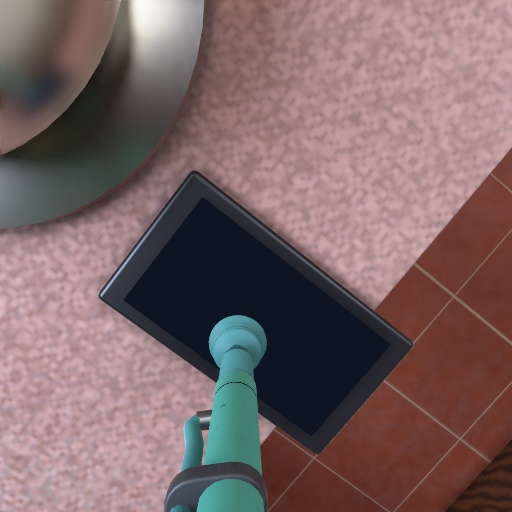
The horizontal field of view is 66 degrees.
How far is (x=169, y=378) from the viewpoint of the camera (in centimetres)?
26.0

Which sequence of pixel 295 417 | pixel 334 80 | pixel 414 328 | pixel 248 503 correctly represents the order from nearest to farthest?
pixel 248 503 < pixel 334 80 < pixel 295 417 < pixel 414 328

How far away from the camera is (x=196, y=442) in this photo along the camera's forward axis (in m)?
0.133

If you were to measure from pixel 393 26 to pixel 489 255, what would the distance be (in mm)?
999

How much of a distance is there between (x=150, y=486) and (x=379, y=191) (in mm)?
249

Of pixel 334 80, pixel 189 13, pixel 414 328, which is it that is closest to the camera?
pixel 189 13

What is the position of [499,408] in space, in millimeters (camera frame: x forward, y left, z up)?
(1126, -693, -434)

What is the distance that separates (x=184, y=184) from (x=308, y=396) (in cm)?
15.4

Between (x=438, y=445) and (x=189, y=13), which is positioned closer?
(x=189, y=13)

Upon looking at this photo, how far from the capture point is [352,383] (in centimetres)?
25.4

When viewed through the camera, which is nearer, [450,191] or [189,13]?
[189,13]

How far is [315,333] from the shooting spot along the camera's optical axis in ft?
0.815

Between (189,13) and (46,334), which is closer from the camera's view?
(189,13)

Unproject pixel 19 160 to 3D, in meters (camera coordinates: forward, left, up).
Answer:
(0.218, 0.130, 0.053)

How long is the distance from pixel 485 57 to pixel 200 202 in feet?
0.627

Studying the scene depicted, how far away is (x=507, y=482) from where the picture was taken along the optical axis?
1.072m

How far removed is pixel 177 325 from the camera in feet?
0.803

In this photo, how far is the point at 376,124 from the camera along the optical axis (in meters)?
0.240

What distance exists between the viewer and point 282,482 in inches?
44.83

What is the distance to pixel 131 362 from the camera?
10.14 inches

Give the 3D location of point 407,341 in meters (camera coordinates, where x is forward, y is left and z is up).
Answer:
(0.254, -0.097, -0.055)

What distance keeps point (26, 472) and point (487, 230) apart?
111.7cm

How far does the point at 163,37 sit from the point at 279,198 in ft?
0.359
